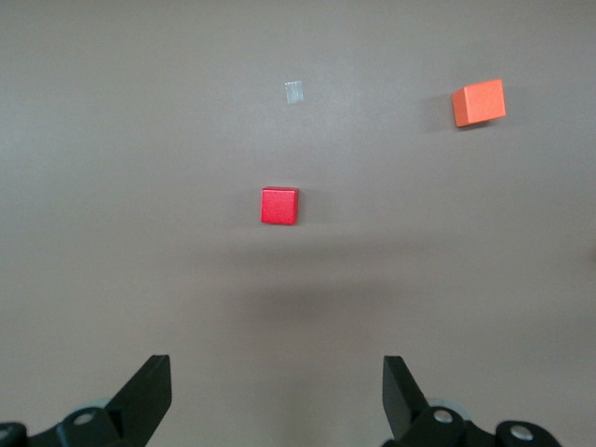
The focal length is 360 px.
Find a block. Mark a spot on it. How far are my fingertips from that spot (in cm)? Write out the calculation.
Where the fingertips would meet: at (278, 364), depth ~ 16.4 cm
Block: at (479, 102), depth ~ 47.7 cm
Ahead = object depth - fingertip depth = 47.7 - 16.4 = 31.3 cm
Right of the fingertips ~ 24.8 cm
Down from the fingertips ~ -22.8 cm
Total distance = sqrt(ahead**2 + right**2 + down**2) = sqrt(31.3**2 + 24.8**2 + (-22.8)**2) = 46.0 cm
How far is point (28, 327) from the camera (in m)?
0.615
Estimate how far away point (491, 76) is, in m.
0.513
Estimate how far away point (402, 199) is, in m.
0.548
